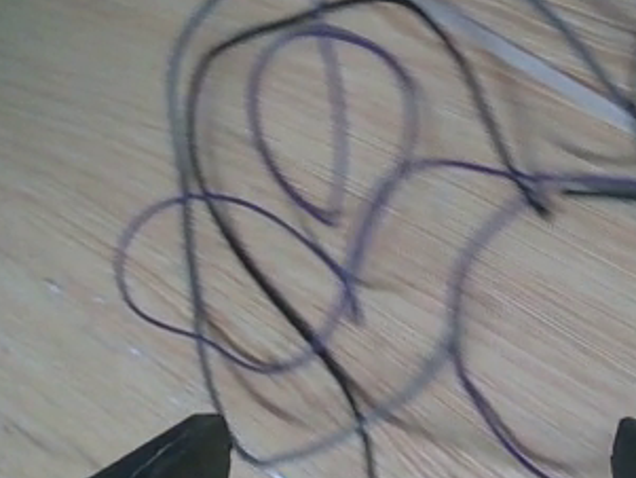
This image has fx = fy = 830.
**Please report the distance between the lens and the surface at 328,51. Use m.**
0.278

**Would you say the surface at 32,453 is behind the surface at 594,58, depth-wise, from the camera's view?**
Yes

**So how far away from us is the surface at 402,195 in this picture? Use m.**
0.260

**What's the camera's distance to the surface at 525,214? Use m.**
0.235

**Does the surface at 501,146 lie beyond 0.31 metres of the camera?**
No

**Let me know the depth of the surface at 546,64. Use m.**
0.232

